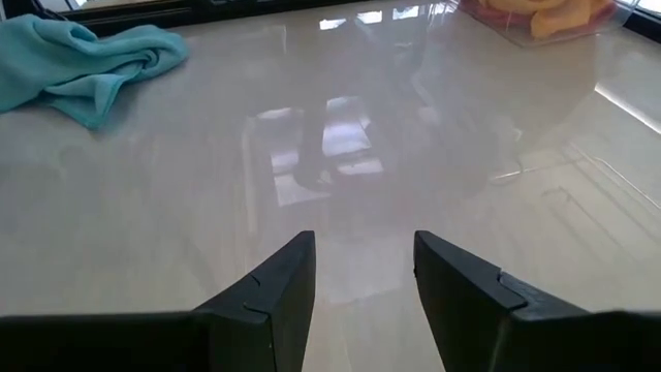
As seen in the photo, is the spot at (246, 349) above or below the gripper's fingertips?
below

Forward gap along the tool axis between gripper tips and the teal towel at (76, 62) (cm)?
27

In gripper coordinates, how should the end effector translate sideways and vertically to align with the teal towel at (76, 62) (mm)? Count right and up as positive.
[-276, 56]

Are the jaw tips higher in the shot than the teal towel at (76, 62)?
no

